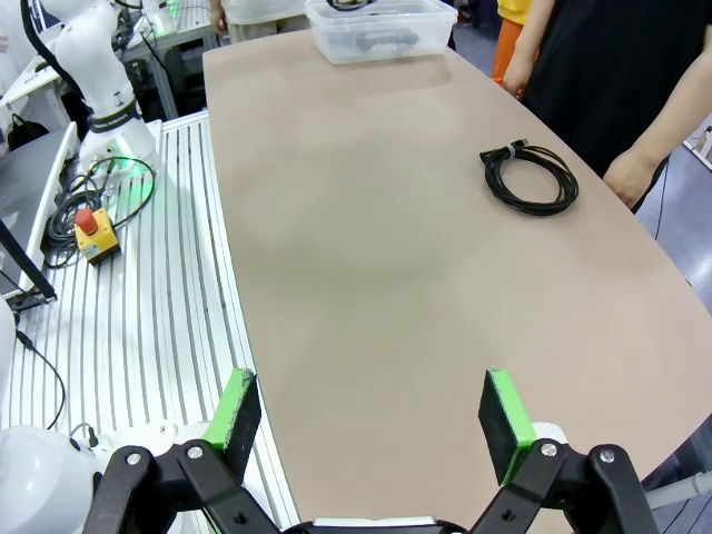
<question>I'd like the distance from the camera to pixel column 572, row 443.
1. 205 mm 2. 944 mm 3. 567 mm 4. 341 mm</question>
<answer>4.</answer>
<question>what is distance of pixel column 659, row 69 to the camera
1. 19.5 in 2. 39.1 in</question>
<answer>1.</answer>
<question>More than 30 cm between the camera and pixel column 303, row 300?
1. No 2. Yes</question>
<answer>2.</answer>
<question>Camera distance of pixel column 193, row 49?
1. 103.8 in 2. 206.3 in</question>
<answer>1.</answer>
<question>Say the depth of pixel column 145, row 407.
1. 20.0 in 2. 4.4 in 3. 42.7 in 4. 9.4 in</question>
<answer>1.</answer>
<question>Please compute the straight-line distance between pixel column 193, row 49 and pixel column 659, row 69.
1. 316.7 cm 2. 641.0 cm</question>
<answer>1.</answer>
